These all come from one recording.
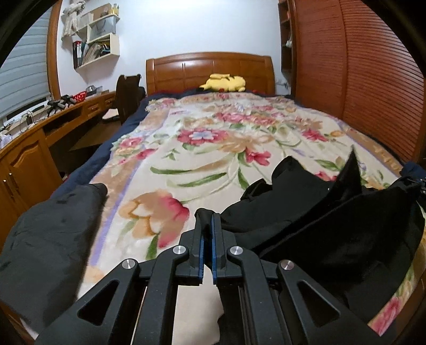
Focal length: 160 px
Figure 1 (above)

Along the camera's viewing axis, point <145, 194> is 36 cm out.
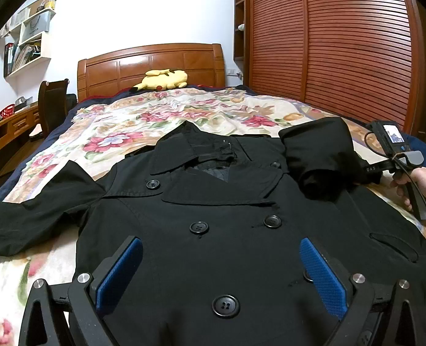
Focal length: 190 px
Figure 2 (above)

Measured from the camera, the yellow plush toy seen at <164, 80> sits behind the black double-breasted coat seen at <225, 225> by 117 cm.
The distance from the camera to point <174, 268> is 17 cm.
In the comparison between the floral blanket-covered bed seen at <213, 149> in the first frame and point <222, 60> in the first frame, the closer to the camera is the floral blanket-covered bed seen at <213, 149> in the first frame.
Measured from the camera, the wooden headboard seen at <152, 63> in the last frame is 147 cm away.
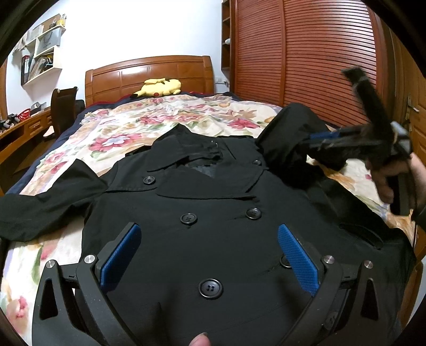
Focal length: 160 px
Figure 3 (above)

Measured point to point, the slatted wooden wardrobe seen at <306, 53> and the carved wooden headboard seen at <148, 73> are 146 cm apart.
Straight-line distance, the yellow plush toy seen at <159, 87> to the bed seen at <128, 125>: 85 cm.
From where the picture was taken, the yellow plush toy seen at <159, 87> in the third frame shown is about 133 cm away.
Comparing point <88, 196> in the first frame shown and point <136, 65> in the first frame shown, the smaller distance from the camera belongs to point <88, 196> in the first frame shown.
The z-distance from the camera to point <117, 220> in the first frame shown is 29 cm.
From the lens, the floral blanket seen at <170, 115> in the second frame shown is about 80 cm away.
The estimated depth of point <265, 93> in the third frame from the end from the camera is 163 cm.
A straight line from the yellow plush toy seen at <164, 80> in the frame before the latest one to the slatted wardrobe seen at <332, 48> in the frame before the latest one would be 125 cm long.
